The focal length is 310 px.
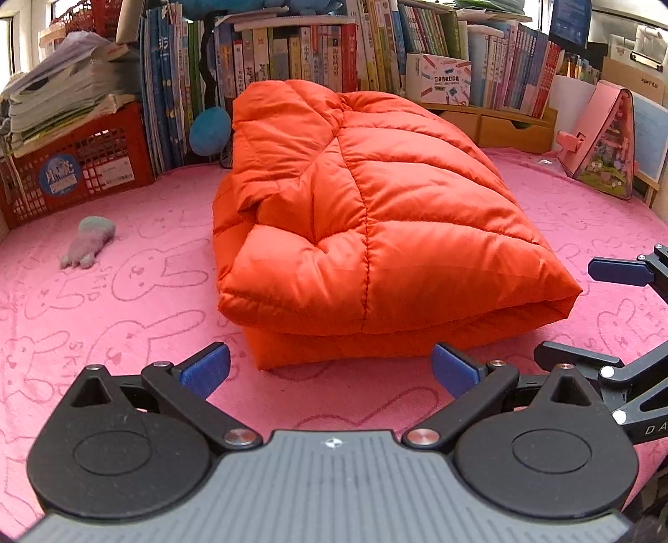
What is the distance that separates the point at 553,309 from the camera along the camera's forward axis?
6.63 inches

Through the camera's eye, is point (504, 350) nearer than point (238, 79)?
Yes

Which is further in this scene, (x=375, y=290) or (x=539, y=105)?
(x=539, y=105)

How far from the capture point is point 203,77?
0.384m

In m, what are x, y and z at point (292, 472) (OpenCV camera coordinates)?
(-0.008, 0.038, 0.049)

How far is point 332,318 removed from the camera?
14.5 centimetres

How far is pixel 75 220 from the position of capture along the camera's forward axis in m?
0.354

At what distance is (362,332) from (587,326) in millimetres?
212

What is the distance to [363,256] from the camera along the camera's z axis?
15.2cm

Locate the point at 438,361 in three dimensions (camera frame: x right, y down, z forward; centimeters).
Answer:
(4.6, 4.0, 12.6)

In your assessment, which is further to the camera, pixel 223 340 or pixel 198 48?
pixel 198 48

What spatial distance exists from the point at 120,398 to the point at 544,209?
48.0 centimetres

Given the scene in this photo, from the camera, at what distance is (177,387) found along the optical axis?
7.7cm

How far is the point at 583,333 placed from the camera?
19.4cm

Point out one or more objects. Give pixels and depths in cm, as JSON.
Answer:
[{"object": "red plastic crate", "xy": [79, 167], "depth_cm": 37.0}, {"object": "pink bunny-print blanket", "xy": [125, 300], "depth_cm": 22.3}, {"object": "bright orange quilted puffer jacket", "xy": [350, 225], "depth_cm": 16.9}]

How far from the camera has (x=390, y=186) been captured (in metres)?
0.172

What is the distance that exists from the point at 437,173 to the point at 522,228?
66mm

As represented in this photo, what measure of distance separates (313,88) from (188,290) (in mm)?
210
